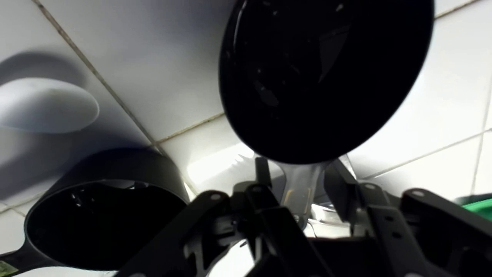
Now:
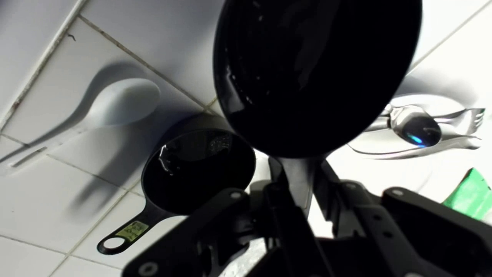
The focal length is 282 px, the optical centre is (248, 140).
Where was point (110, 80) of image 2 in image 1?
[31, 73]
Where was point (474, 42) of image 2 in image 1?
[446, 168]
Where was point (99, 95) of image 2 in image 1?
[9, 83]
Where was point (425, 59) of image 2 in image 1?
[400, 169]
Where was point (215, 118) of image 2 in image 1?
[161, 161]
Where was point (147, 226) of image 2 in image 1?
[15, 269]
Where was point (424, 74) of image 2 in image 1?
[393, 182]
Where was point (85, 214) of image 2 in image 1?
out of view
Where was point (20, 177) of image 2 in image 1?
out of view
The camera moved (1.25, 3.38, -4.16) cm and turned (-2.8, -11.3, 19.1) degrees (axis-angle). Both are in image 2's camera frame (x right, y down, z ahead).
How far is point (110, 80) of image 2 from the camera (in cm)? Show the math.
Match in image 1: (31, 73)
Lens distortion: small
With the camera's turn undone = (31, 73) rotated by (2.8, 11.3, -19.1) degrees = (97, 126)
Disparity in y = 126 - 80 = 46 px
Pixels from centre = 126 - 140 = -14 px
Depth = (focal length * move down - pixels from centre * move ahead) / disparity = (282 * 3.38 - (-14) * (-4.16)) / 46 = (953.16 - 58.24) / 46 = 894.92 / 46 = 19.5 cm
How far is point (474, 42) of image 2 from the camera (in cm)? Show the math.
Match in image 1: (446, 168)
Lens distortion: small
With the camera's turn undone = (446, 168) rotated by (2.8, 11.3, -19.1) degrees = (539, 69)
Disparity in x = 539 - 474 = 65 px
Pixels from centre = 539 - 248 = 291 px
Depth = (focal length * move right - pixels from centre * move ahead) / disparity = (282 * 1.25 - 291 * (-4.16)) / 65 = (352.5 - (-1210.56)) / 65 = 1563.06 / 65 = 24.0 cm
